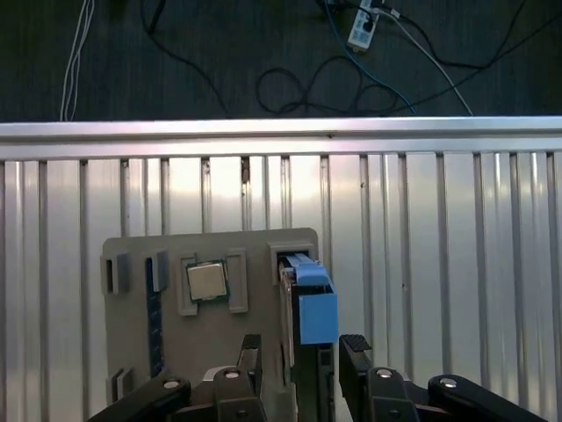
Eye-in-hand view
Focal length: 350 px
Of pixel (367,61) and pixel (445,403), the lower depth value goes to pixel (445,403).
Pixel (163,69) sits 118.8 centimetres from the camera.
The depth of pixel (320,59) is 121.2 centimetres.
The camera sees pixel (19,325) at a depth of 33.5 centimetres.
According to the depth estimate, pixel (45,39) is 117.9 centimetres from the camera.
